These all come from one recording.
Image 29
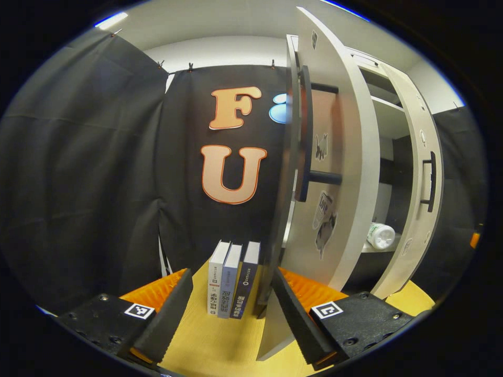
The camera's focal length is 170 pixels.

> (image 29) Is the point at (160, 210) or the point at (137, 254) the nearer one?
Looking at the point at (160, 210) and the point at (137, 254), what sits nearer the lens is the point at (137, 254).
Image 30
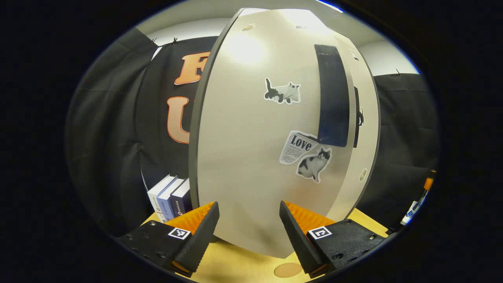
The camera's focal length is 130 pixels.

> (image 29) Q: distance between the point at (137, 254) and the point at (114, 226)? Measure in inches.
The direct distance between the point at (137, 254) and the point at (114, 226) works out to 8.4 inches.
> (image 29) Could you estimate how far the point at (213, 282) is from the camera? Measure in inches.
The depth at the point at (213, 282) is 13.6 inches.
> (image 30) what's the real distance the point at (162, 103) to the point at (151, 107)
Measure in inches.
The real-world distance between the point at (162, 103) and the point at (151, 107) is approximately 3.4 inches.
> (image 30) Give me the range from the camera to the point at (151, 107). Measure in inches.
In camera coordinates, the point at (151, 107) has a depth of 24.6 inches.
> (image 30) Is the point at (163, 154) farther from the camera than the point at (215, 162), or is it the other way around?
When the point at (163, 154) and the point at (215, 162) are compared by camera distance, the farther is the point at (163, 154).
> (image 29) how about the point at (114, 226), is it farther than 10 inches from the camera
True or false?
True
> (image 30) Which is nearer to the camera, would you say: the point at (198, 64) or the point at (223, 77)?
Of the point at (223, 77) and the point at (198, 64), the one nearer the lens is the point at (223, 77).
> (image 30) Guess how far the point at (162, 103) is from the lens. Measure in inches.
The range from the camera to the point at (162, 103) is 26.0 inches.
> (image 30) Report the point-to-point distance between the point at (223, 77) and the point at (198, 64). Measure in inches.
The real-world distance between the point at (223, 77) and the point at (198, 64) is approximately 28.1 inches.
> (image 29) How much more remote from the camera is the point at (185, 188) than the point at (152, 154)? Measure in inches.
The point at (185, 188) sits deeper in the scene than the point at (152, 154), by 4.5 inches.
